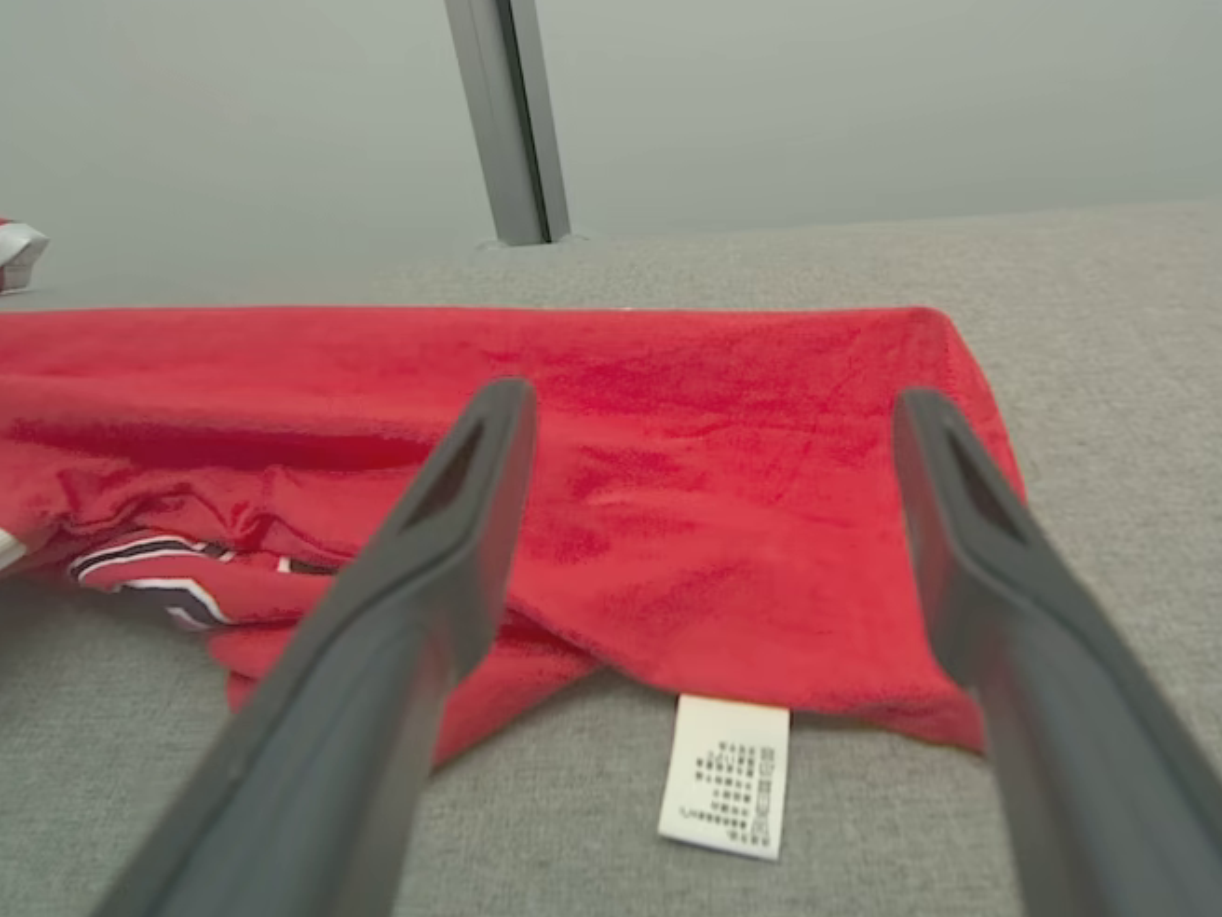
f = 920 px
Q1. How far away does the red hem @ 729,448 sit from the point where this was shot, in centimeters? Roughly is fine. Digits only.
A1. 26

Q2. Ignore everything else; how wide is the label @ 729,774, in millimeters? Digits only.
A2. 25

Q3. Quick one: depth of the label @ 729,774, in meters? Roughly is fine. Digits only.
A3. 0.20

